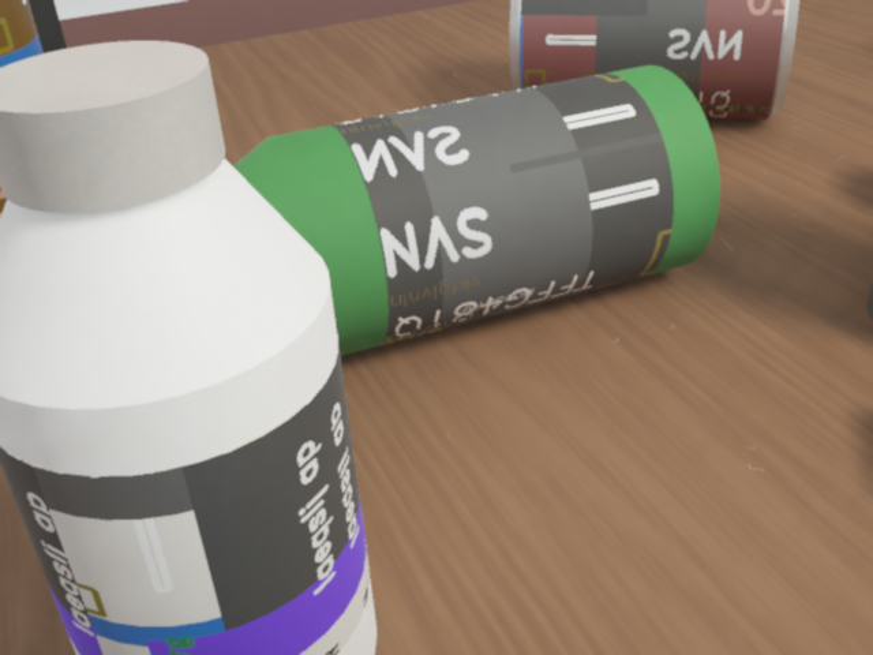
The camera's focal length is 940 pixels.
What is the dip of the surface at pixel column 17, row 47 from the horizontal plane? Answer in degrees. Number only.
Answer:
90
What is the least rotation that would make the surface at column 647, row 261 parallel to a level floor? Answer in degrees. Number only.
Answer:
62
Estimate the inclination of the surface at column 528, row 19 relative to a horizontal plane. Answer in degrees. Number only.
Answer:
72
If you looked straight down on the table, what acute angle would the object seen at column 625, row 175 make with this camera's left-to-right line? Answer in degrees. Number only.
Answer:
22
